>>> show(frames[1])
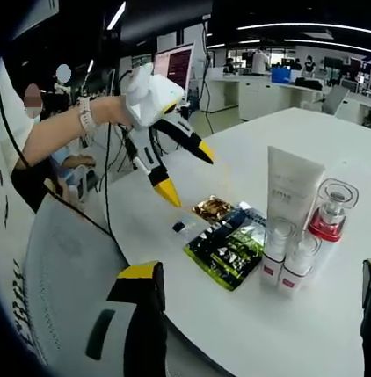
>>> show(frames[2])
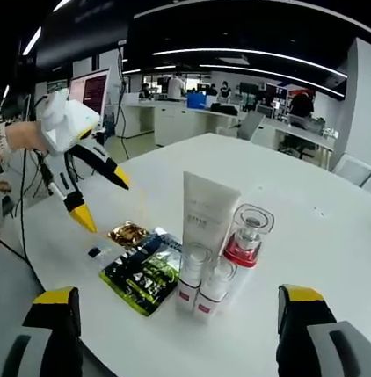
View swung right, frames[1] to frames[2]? yes
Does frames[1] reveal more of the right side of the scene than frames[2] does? no
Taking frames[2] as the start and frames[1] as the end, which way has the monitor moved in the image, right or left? right
